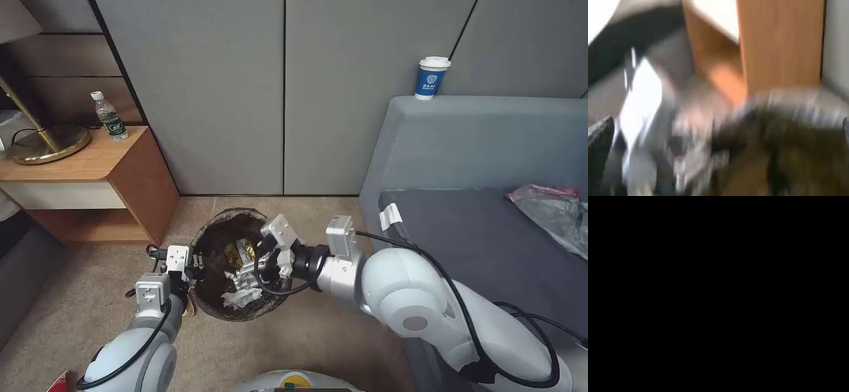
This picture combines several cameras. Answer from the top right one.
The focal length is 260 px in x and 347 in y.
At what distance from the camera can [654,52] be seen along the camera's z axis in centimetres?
96.8

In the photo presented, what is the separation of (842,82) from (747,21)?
0.420 m

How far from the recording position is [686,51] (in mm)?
1050

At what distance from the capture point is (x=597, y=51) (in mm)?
846

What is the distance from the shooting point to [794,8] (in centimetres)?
74.1

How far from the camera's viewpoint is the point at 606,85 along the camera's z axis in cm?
88.9

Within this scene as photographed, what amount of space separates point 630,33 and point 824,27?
64.6cm

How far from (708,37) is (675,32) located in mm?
134

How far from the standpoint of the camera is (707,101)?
1.032m

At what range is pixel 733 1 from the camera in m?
0.637

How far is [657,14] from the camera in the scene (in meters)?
0.936

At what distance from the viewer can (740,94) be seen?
3.020ft

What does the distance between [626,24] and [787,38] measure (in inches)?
20.65

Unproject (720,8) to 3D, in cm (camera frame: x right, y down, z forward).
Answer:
(0.3, -17.6, 70.4)

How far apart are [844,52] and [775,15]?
0.926 ft

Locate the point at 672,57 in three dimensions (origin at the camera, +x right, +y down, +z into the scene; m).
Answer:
(-0.180, -0.119, 1.017)

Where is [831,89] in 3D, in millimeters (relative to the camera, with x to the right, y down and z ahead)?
(385, -19, 906)
